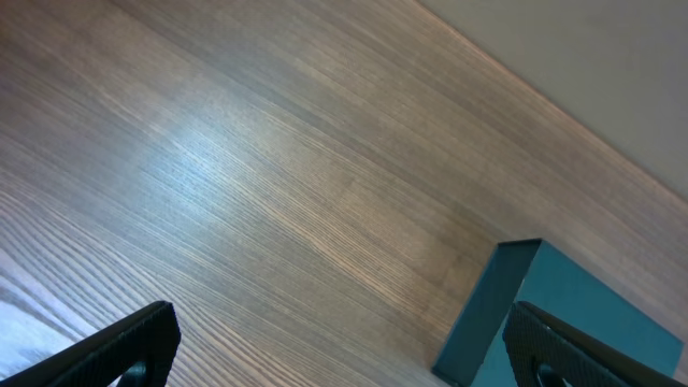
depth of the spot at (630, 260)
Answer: 0.491 m
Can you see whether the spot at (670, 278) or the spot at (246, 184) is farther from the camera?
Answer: the spot at (670, 278)
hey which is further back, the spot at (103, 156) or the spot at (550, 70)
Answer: the spot at (550, 70)
